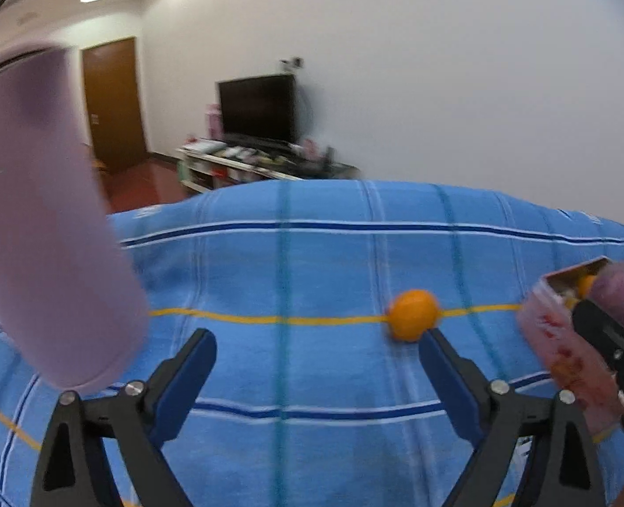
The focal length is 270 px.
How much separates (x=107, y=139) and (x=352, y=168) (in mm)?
3643

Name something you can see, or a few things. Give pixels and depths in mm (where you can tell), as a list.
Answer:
- tall pink kettle [38,221]
- loose orange [413,314]: 169 mm

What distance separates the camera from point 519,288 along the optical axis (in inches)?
8.36

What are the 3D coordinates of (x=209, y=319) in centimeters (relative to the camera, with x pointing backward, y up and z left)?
(-19.3, -5.1, 7.9)

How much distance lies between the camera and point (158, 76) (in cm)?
246.3

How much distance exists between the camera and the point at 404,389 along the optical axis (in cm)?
15.0

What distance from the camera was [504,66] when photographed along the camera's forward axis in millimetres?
717

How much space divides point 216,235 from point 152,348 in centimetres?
11.0

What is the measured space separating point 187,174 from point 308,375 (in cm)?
244.5

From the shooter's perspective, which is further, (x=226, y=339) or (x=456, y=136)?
(x=456, y=136)

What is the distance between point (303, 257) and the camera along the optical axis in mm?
219

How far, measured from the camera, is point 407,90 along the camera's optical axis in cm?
107.9

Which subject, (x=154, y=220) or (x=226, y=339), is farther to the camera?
(x=154, y=220)

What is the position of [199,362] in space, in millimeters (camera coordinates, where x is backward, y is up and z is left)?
(-92, -42, 44)

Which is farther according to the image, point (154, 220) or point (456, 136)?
point (456, 136)

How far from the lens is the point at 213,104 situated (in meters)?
1.911

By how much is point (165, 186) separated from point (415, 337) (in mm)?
2995

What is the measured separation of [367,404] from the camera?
0.468 feet
